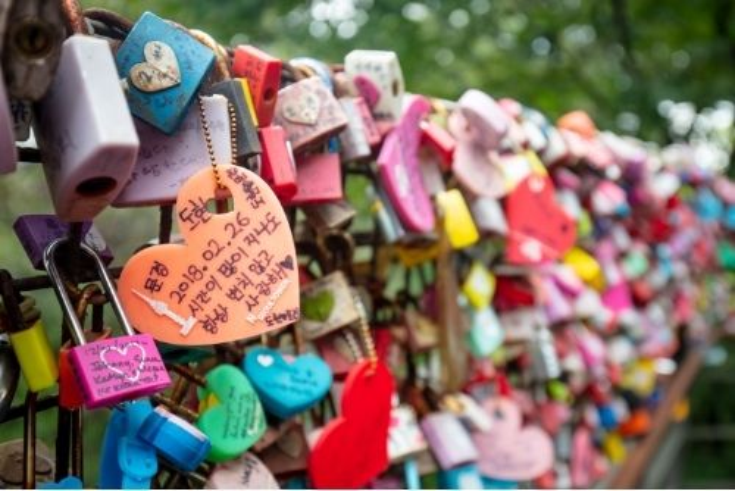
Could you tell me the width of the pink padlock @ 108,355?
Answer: 3.4 cm.
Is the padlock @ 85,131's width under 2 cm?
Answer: No.
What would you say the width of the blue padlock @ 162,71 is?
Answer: 4.0 cm.
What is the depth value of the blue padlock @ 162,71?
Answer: 68.8 cm.
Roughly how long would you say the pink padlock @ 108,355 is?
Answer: 7.3 cm.
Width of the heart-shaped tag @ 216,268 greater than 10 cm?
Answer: No.
